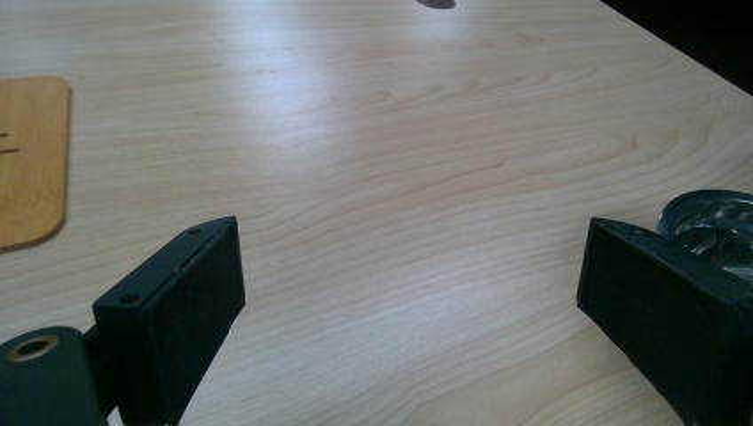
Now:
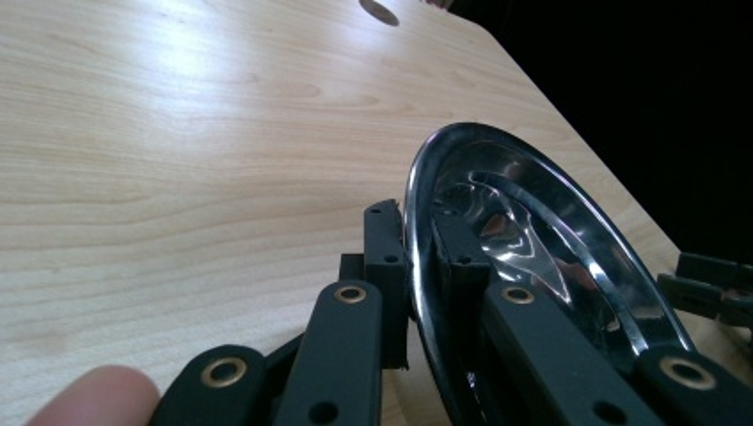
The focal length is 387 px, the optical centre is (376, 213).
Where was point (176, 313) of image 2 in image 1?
[310, 284]
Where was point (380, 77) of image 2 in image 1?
[443, 63]
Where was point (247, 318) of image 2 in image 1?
[358, 283]
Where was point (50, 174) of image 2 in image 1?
[217, 206]
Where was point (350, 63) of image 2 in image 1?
[413, 59]
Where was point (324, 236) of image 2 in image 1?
[409, 214]
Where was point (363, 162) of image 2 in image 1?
[435, 145]
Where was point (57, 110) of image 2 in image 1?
[212, 163]
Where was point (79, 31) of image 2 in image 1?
[211, 103]
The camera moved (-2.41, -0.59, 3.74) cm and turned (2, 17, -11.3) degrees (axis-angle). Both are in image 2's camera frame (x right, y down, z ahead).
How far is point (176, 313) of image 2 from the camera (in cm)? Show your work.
In image 1: (310, 284)
Lens distortion: small
With the camera's turn undone = (310, 284) rotated by (-2, -17, 11.3) degrees = (165, 278)
Parallax in y = 278 - 313 = -35 px
Pixels from centre = 278 - 213 = 65 px
Depth = (focal length × move down - pixels from centre × move ahead) / parallax = (387 × (-0.59) - 65 × 3.74) / (-35) = (-228.33 - 243.1) / (-35) = -471.43 / (-35) = 13.5 cm
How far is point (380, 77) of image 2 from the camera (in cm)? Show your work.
In image 1: (443, 63)
Lens distortion: small
With the camera's turn undone = (443, 63) rotated by (-2, -17, 11.3) degrees = (354, 85)
Parallax in x = 354 - 380 = -26 px
Pixels from centre = 354 - 376 = -22 px
Depth = (focal length × move right - pixels from centre × move ahead) / parallax = (387 × (-2.41) - (-22) × 3.74) / (-26) = (-932.67 - (-82.28)) / (-26) = -850.39 / (-26) = 32.7 cm
